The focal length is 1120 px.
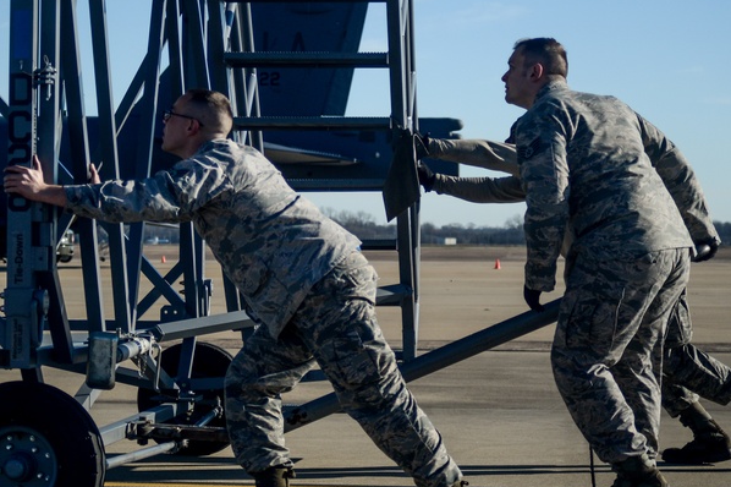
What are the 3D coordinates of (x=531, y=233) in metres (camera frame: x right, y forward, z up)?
(0.72, 4.96, 0.05)

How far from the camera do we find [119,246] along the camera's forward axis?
18.9 ft

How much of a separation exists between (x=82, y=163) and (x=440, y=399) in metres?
4.64

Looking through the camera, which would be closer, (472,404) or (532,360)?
(472,404)

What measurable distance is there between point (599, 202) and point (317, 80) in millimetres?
16342

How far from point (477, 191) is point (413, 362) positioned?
38.6 inches

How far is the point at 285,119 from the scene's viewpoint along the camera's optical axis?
5.84 meters

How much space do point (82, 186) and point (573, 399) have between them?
2.33 m

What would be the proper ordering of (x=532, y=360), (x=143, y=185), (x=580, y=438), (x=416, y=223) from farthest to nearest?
(x=532, y=360) → (x=580, y=438) → (x=416, y=223) → (x=143, y=185)

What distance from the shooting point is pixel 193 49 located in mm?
6686

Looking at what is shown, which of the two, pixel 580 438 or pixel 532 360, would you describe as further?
pixel 532 360

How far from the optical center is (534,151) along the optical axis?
4.98 metres

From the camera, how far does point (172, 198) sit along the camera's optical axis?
4319 millimetres

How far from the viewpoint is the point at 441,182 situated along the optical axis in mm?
5789

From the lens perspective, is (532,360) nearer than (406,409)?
No

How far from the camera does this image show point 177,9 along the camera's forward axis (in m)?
6.93

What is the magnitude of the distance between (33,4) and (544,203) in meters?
2.35

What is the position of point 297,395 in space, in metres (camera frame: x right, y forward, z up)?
(-0.55, 9.11, -1.24)

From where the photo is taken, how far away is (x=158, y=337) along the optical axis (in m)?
5.17

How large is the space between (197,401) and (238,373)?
1.56 m

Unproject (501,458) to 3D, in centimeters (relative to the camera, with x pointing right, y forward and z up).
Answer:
(80, 672, -126)

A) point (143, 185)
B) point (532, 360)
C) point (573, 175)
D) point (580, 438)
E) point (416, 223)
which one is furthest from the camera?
point (532, 360)

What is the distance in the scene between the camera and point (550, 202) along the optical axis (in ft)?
16.0
